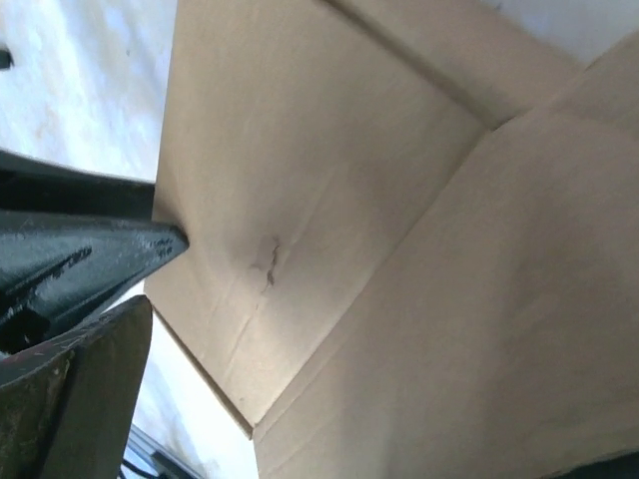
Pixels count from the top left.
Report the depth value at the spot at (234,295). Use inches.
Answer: 6.3 inches.
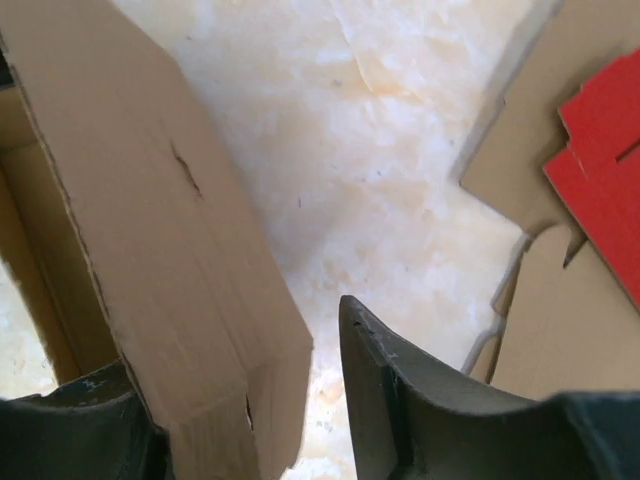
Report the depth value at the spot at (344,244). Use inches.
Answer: 11.3 inches.
